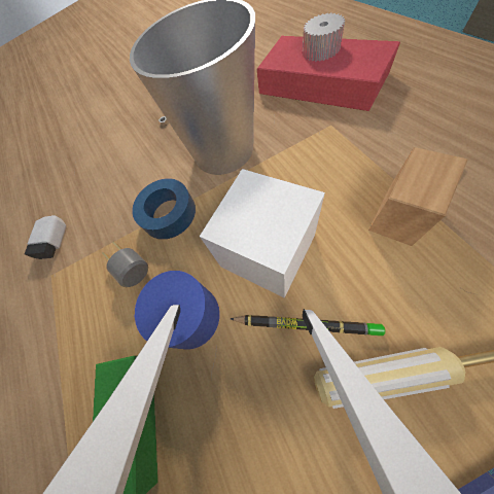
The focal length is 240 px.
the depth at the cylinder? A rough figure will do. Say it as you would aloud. fifteen centimetres
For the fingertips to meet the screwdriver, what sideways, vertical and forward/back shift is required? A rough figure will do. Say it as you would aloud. ten centimetres right, two centimetres down and two centimetres back
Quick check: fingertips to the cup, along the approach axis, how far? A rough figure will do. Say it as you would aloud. six centimetres
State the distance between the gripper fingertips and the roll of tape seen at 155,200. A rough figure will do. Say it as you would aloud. fifteen centimetres
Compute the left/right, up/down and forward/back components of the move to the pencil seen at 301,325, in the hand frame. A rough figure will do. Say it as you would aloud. four centimetres right, two centimetres down and one centimetre forward
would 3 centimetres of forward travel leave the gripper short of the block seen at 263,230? no
